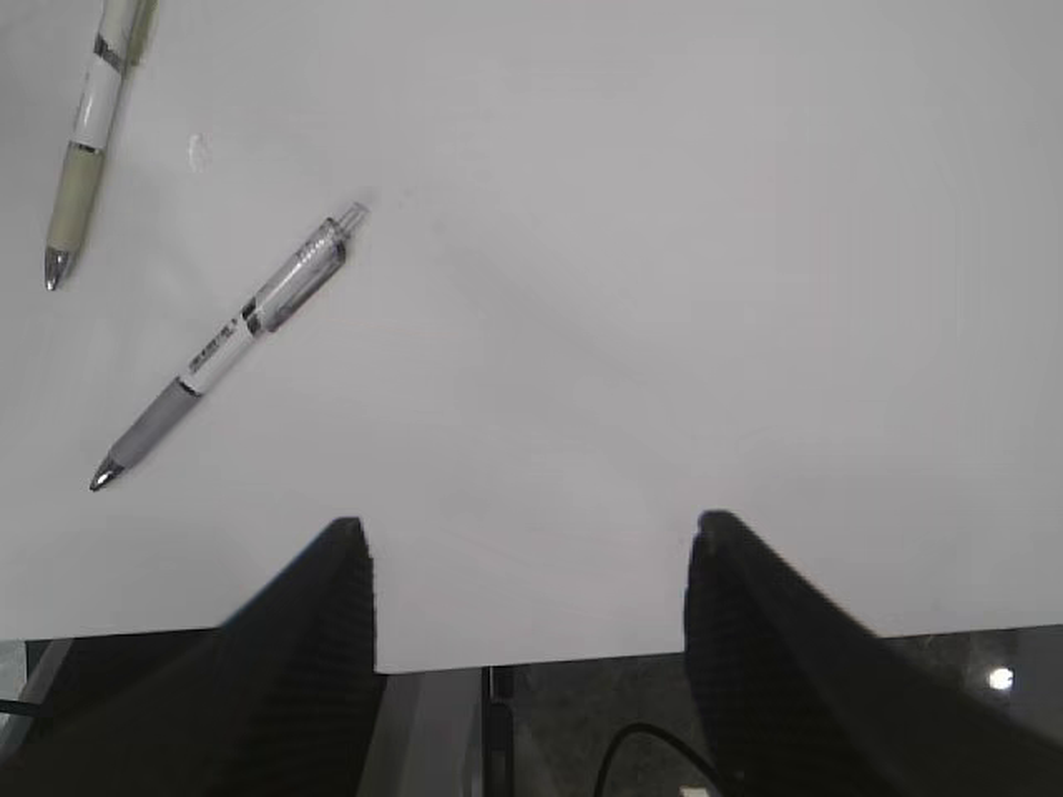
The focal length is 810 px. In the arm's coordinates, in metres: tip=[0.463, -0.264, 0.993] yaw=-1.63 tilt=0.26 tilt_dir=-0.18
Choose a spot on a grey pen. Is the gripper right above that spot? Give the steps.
Grey pen: at (319, 258)
Going straight down, the gripper lands at: (500, 342)
Gap right in the image ≈ -0.069 m
Gap up in the image ≈ 0.034 m
Image right, in the arm's axes = (cos(yaw), sin(yaw)) = (cos(-1.63), sin(-1.63)) = (-0.059, -0.998)
Image up, in the arm's axes = (-sin(yaw), cos(yaw)) = (0.998, -0.059)
Move = gap right * image right + gap up * image up = -0.069 * (-0.059, -0.998) + 0.034 * (0.998, -0.059) = (0.038, 0.067) m
New position = tip + move = (0.463, -0.264) + (0.038, 0.067) = (0.501, -0.197) m
Length of the move = sqrt(0.038^2 + 0.067^2) = 0.077 m
Lined up (within 0.02 m)? 0.077 >= 0.02, so no
